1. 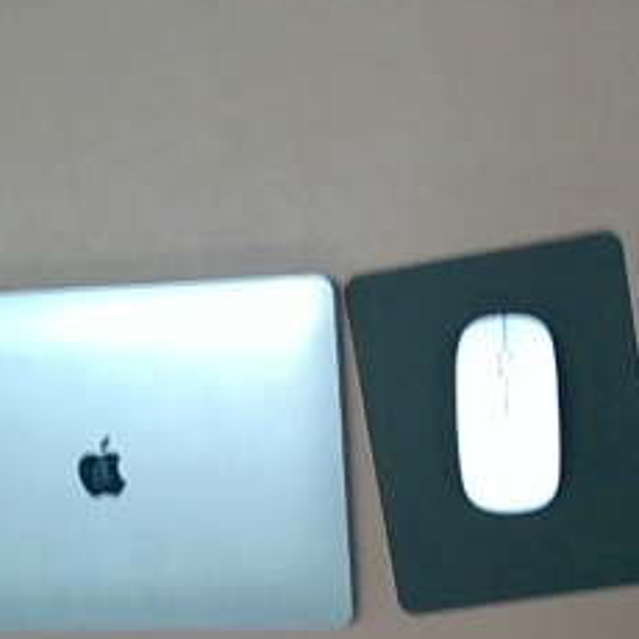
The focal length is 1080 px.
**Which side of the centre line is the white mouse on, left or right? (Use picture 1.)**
Right.

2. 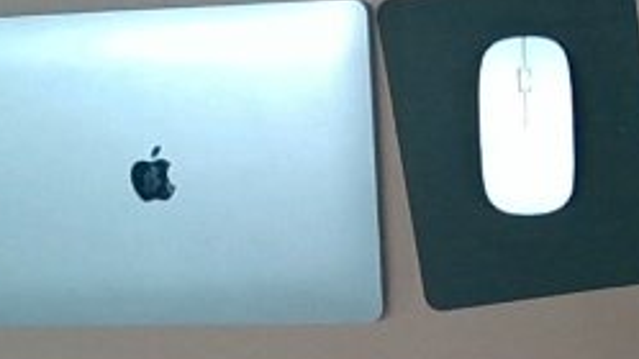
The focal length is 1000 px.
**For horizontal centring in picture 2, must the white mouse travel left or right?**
Left.

